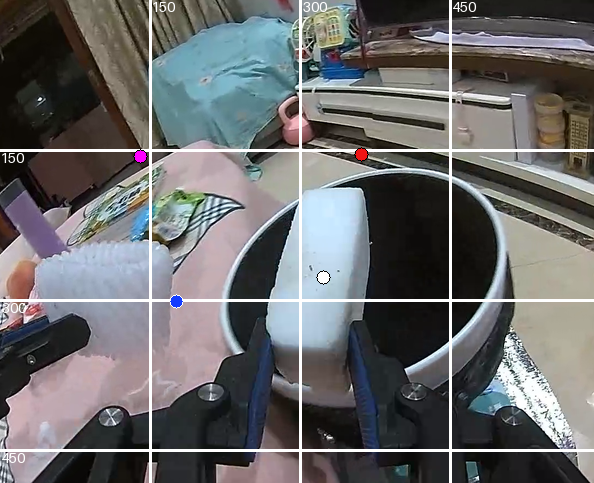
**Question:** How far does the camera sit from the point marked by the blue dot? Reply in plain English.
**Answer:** Seen from the camera, the point marked by the blue dot lies at a depth of 30.6 cm.

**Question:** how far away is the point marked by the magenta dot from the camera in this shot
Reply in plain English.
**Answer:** The point marked by the magenta dot lies at roughly 241.7 cm from the camera.

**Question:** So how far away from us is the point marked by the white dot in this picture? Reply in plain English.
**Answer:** The point marked by the white dot lies at roughly 11.9 cm from the camera.

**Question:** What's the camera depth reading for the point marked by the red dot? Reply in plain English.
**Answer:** The camera's distance to the point marked by the red dot comes out to 145.7 cm.

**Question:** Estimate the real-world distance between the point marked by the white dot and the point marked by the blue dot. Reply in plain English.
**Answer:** Measured point to point, the point marked by the white dot and the point marked by the blue dot are 23.0 cm apart.

